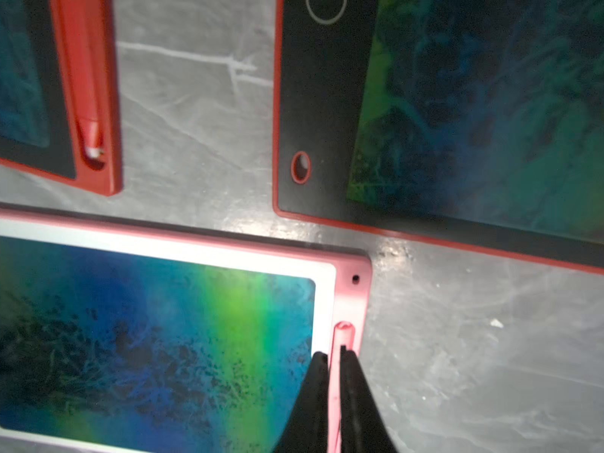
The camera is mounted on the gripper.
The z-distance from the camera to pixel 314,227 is 11 centimetres.
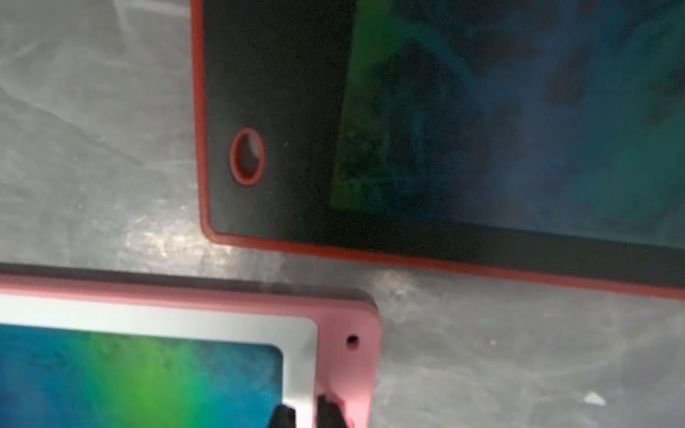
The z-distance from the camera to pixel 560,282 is 10 centimetres.
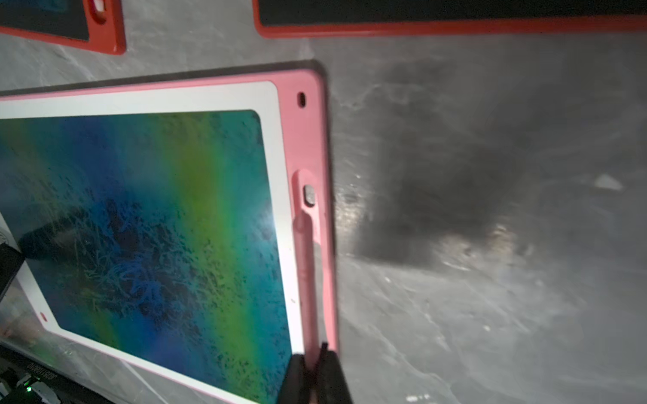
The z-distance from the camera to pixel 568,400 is 12 centimetres.
